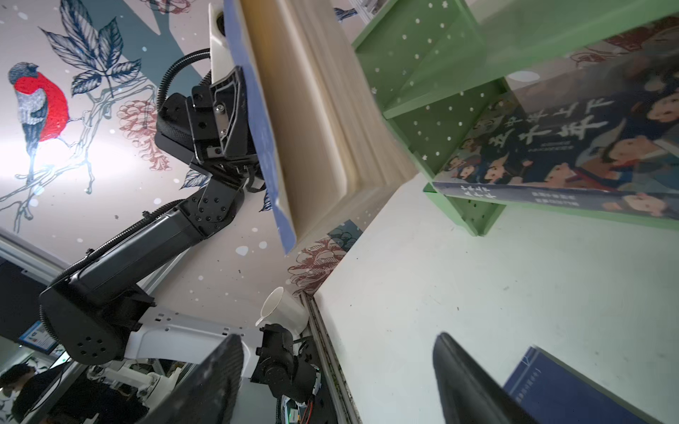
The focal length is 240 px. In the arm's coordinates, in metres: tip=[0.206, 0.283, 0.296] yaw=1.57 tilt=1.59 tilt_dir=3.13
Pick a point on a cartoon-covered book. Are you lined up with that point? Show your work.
Cartoon-covered book: at (570, 147)
Going straight down, the gripper lands: below the image
Error right in the image ≈ 0.191 m
Error up in the image ≈ 0.162 m
Image right, in the arm's axes = (cos(yaw), sin(yaw)) = (cos(1.57), sin(1.57)) = (0.001, 1.000)
Image up, in the arm's axes = (-sin(yaw), cos(yaw)) = (-1.000, 0.001)
Move = error right * image right + error up * image up = 0.191 * (0.001, 1.000) + 0.162 * (-1.000, 0.001) = (-0.162, 0.191) m
Target = tip + move = (0.206, 0.283) + (-0.162, 0.191) = (0.044, 0.474) m
Length of the move = sqrt((-0.162)^2 + 0.191^2) = 0.250 m
Lined up (within 0.02 m)? 0.250 >= 0.02, so no
